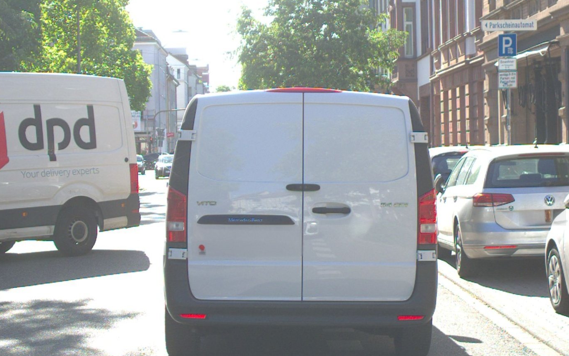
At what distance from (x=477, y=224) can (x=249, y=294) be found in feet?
22.7

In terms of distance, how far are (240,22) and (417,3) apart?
12459mm

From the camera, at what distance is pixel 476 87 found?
152ft

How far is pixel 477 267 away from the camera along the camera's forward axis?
52.3 feet

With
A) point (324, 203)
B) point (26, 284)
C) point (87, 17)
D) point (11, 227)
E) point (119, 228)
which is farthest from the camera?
point (87, 17)

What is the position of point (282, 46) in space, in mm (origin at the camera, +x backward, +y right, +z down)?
(-46945, -87, -4310)

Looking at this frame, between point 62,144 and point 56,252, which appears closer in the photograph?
point 62,144

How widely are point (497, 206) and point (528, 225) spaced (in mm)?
394

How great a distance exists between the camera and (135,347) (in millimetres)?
10755

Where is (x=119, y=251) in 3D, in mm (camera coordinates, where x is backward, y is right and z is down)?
(-20495, -2378, 1055)

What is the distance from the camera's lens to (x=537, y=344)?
11.2 metres

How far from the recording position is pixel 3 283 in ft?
53.6

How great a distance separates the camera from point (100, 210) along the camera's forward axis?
19.8 m

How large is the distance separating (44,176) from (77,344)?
8371 mm

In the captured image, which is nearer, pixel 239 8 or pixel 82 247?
pixel 82 247

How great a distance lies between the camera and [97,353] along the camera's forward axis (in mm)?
10414

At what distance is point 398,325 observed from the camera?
30.0 ft

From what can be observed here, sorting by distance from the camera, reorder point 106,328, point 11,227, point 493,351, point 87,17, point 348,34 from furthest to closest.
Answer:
point 87,17, point 348,34, point 11,227, point 106,328, point 493,351

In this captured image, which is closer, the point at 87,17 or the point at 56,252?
the point at 56,252

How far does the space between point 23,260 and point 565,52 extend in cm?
1703

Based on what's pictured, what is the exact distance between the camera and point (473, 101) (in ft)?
152

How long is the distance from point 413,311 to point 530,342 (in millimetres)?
2488

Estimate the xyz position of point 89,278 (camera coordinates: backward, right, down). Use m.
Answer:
(-16.55, -2.27, 1.16)
